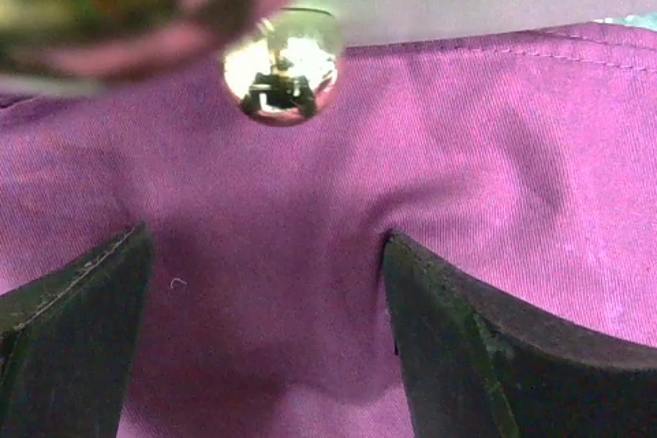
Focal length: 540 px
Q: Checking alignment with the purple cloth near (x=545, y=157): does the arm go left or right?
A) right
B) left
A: A
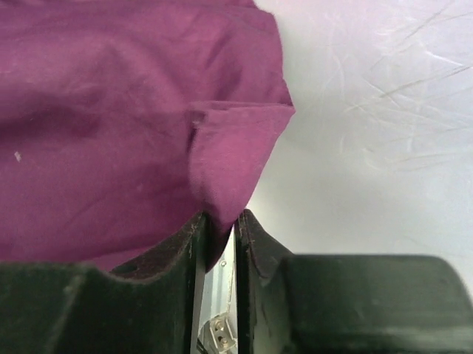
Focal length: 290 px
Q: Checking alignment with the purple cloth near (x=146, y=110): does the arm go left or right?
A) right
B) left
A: B
